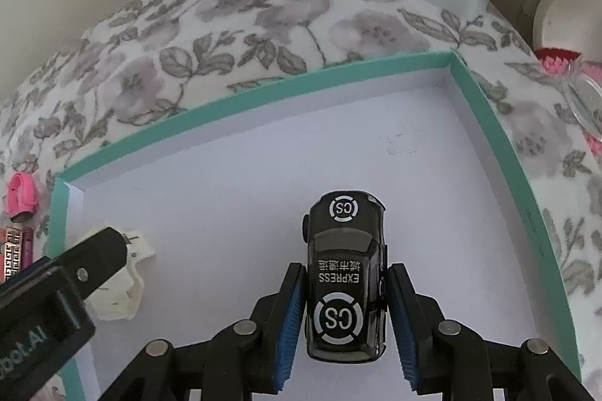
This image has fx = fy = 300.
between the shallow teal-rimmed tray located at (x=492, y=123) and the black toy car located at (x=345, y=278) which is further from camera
The shallow teal-rimmed tray, it's more distant.
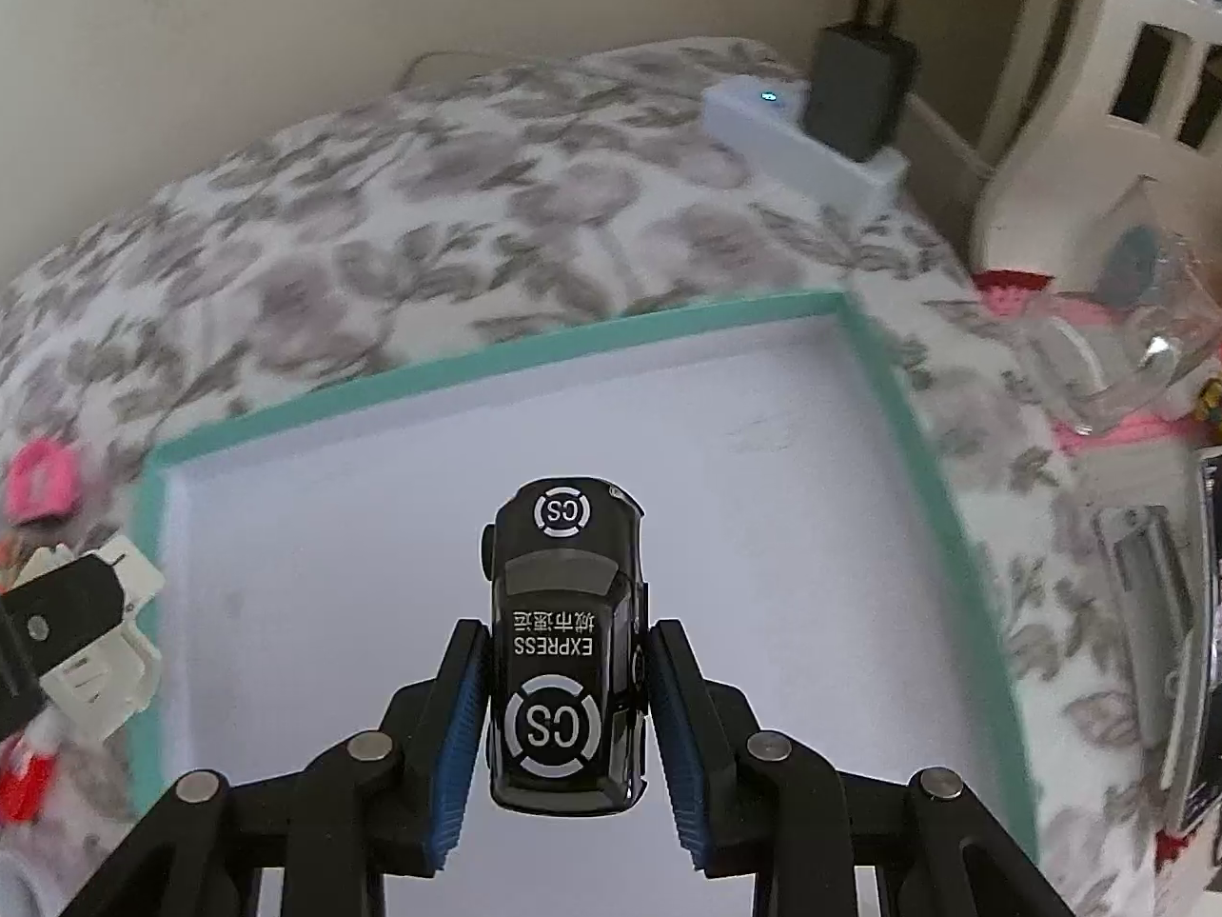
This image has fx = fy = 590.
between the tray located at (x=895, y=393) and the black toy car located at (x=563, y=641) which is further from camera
The tray, it's more distant.
